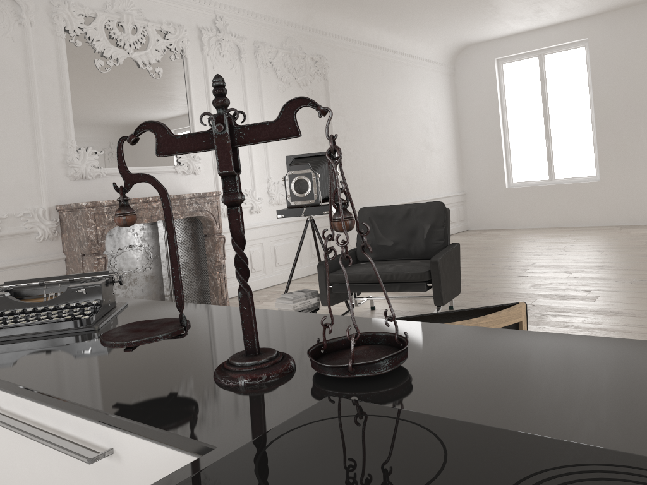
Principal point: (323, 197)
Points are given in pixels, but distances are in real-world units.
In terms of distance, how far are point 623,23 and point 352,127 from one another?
5.34 metres

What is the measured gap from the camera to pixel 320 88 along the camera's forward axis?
809 centimetres

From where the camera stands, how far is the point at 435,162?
10835mm

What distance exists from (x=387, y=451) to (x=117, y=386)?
51 cm

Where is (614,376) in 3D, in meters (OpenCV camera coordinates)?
(0.39, 0.24, 0.74)

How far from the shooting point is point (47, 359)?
110 centimetres

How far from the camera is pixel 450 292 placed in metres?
4.30

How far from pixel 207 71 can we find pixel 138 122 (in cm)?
114

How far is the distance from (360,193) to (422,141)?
237 cm

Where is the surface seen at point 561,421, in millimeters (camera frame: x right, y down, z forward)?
(266, 250, 625)

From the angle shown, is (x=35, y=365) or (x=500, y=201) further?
(x=500, y=201)

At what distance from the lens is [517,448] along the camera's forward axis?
56 centimetres

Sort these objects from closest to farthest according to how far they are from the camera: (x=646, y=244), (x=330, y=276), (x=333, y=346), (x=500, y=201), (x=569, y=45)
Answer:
(x=333, y=346) → (x=330, y=276) → (x=646, y=244) → (x=569, y=45) → (x=500, y=201)

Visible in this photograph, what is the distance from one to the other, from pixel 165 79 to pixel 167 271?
6.73ft

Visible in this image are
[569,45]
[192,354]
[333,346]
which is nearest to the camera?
[333,346]

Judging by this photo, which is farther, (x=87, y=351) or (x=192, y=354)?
(x=87, y=351)

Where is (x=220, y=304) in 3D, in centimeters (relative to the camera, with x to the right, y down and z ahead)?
(-107, 111, 578)

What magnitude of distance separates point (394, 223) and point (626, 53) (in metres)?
7.32

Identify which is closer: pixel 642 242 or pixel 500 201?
pixel 642 242

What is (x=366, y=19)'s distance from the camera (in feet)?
28.8

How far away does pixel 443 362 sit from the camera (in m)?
0.86

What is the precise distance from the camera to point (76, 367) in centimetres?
103

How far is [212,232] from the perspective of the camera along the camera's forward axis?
5756mm
